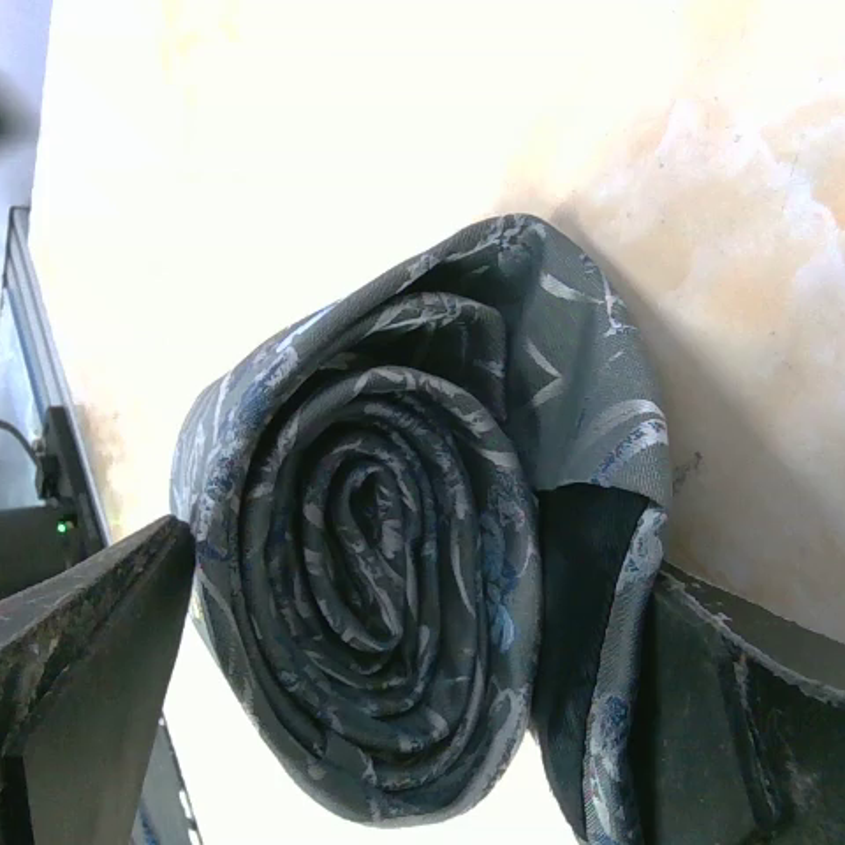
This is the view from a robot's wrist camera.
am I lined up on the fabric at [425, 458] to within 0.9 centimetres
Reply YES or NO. NO
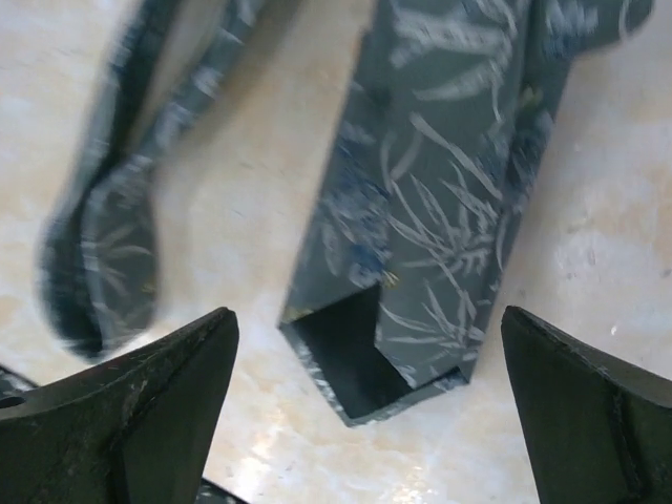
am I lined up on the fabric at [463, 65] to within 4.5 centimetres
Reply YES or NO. NO
